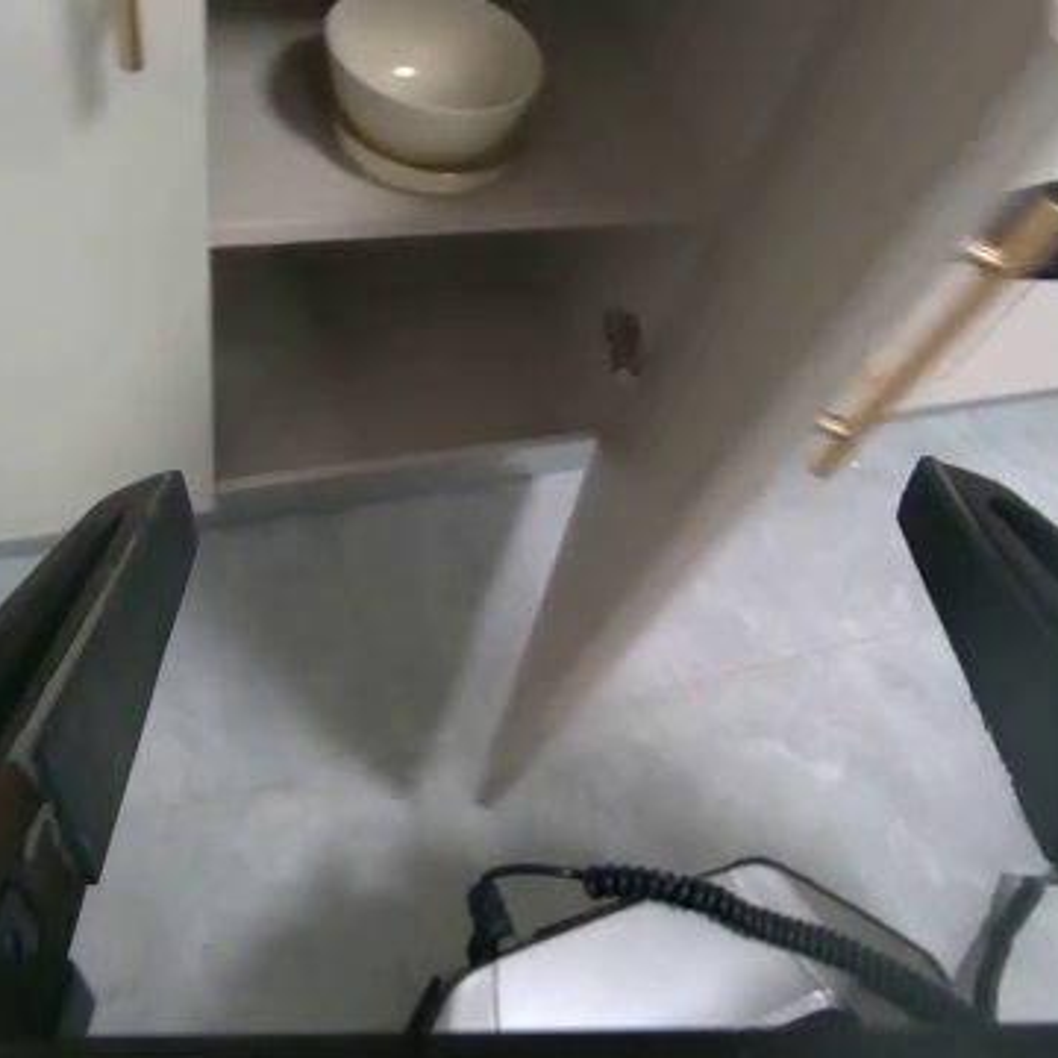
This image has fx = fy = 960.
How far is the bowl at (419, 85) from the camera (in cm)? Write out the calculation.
Actual span ≈ 13.3 cm
Edge pixels: (333, 85), (542, 85)
Span in pixels = 542 − 333 = 209 px
Distance = focal length × actual span ÷ span in pixels = 960 × 13.3 ÷ 209 = 61.1 cm
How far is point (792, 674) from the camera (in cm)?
100.1
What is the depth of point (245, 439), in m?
0.81
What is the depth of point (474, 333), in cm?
92.2
